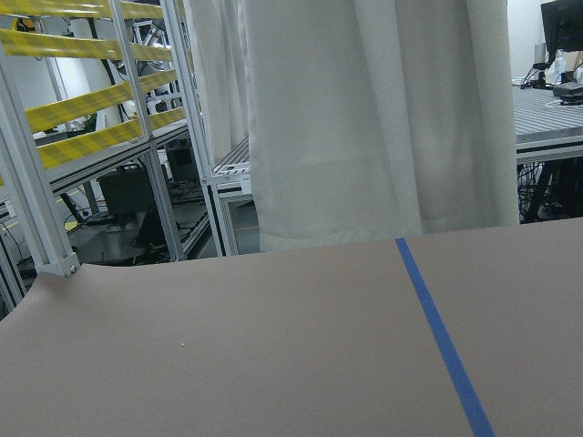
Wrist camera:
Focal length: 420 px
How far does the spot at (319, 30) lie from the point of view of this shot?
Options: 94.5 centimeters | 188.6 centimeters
94.5 centimeters
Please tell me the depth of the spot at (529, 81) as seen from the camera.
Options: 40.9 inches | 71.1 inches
71.1 inches
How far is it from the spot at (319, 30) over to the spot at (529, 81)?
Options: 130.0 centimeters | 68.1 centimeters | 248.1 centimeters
130.0 centimeters
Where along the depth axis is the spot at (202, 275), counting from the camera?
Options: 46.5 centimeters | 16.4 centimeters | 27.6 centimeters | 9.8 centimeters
46.5 centimeters
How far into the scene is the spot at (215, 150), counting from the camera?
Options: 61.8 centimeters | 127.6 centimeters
127.6 centimeters
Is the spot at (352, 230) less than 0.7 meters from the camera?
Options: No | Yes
No
